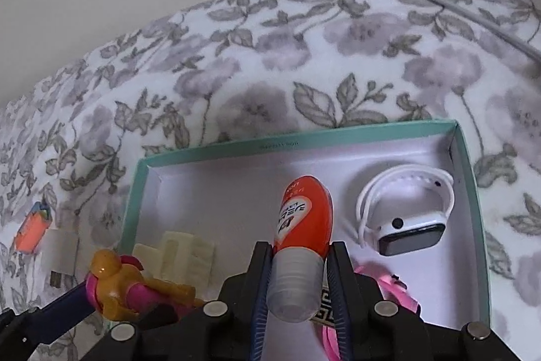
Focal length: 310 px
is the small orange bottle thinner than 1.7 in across yes
